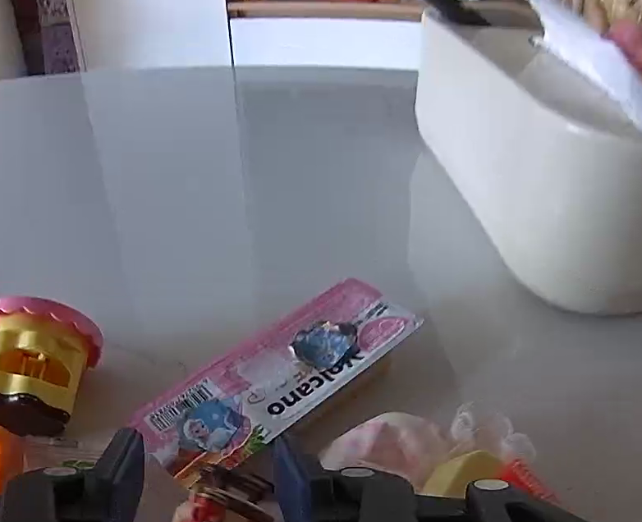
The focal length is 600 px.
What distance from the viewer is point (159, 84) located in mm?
572

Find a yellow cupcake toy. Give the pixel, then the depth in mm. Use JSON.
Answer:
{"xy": [36, 369], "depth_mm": 224}

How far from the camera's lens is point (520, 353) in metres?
0.284

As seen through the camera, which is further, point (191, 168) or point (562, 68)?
point (191, 168)

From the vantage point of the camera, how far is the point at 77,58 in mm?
1579

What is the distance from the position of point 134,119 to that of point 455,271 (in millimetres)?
318

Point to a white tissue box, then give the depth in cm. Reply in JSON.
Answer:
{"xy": [570, 180], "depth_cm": 26.9}

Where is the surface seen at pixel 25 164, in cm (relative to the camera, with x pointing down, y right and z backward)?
(-8.1, -23.4, -44.9)

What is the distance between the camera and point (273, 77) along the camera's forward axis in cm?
57.7

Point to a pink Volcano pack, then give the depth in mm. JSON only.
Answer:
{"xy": [282, 386], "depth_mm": 236}

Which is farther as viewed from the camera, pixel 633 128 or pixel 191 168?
pixel 191 168

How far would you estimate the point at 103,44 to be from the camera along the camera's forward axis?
155.2cm

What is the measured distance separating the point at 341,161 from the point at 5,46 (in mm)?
1524

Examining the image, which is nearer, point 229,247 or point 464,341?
point 464,341

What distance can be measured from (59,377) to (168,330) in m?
0.074

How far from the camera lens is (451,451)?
20.0cm

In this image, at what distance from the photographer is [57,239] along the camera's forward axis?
36.0cm

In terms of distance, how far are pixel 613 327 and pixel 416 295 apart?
10.9 cm

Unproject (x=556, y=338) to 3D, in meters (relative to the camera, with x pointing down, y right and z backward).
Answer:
(0.037, 0.119, -0.293)

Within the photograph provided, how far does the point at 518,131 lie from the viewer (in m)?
0.291
